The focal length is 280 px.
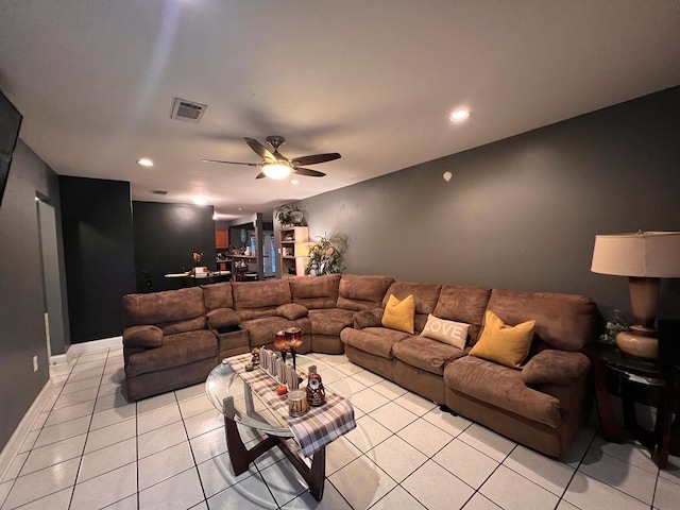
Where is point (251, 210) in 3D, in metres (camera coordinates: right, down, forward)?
(-2.65, -1.32, 8.23)

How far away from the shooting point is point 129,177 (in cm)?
421

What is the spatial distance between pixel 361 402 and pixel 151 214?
21.6ft

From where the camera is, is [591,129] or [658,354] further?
[591,129]

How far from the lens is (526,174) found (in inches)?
111

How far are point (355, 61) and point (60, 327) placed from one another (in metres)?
4.95

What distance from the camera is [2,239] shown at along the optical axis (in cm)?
224

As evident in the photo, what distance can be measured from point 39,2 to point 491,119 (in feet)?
9.74

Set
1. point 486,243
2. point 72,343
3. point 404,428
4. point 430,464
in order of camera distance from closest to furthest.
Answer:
point 430,464 → point 404,428 → point 486,243 → point 72,343

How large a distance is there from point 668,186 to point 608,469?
2083mm

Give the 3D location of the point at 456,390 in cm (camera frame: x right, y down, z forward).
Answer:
(99, 116, 235)

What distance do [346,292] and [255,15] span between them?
3581 millimetres

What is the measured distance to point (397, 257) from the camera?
4234 mm

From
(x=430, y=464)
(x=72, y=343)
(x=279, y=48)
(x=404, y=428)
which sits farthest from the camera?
(x=72, y=343)

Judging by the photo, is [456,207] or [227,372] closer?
[227,372]

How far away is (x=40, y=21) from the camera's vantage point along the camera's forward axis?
1307mm

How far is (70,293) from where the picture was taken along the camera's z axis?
4.03 metres

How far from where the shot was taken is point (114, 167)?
12.0 ft

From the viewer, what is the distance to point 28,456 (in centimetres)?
204

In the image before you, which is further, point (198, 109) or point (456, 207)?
point (456, 207)

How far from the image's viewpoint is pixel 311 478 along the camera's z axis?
5.38 feet

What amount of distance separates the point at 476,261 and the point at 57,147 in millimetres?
4767

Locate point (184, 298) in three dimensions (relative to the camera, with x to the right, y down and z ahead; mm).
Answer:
(-2007, 555, 3549)
